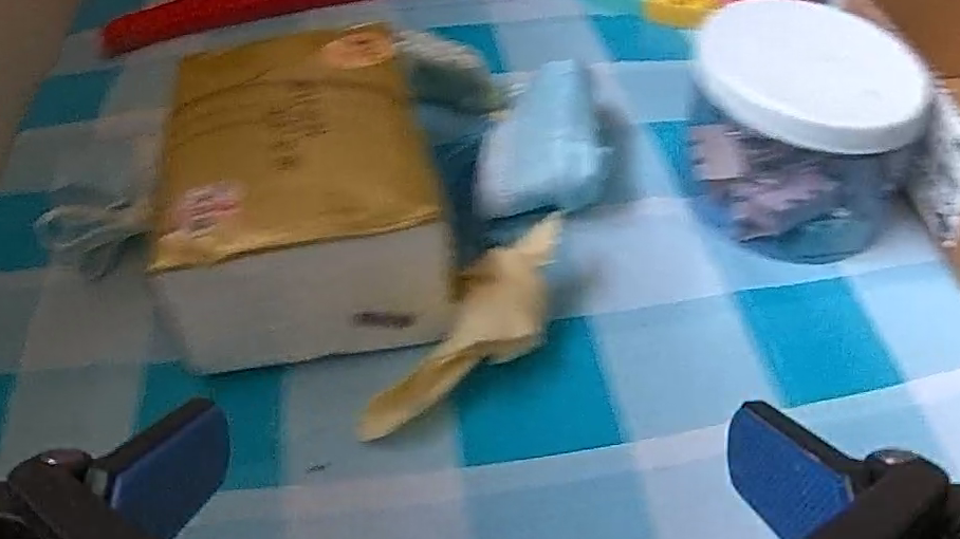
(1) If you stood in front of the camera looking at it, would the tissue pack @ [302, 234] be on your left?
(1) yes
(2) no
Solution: (2)
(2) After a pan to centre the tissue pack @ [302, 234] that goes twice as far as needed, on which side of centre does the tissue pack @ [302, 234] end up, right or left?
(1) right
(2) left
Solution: (1)
